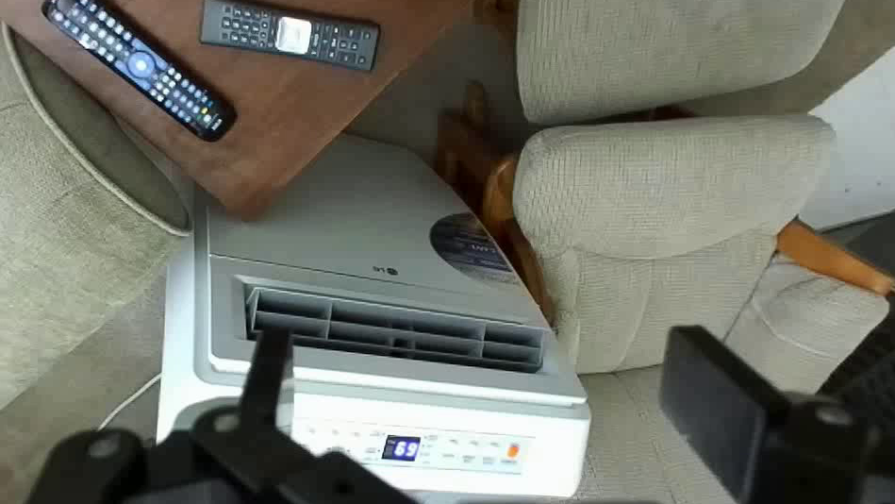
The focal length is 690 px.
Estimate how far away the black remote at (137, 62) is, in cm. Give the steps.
Physical size ~ 5.0 cm
Edges: (124, 79), (154, 41)
Apparent size = sqrt((154 - 124)**2 + (79 - 41)**2) = 48 px
Distance from the camera = focal length * physical size / apparent size = 690 * 5.0 / 48 = 71.9 cm
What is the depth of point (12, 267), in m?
0.676
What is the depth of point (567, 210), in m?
1.088
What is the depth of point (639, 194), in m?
1.100
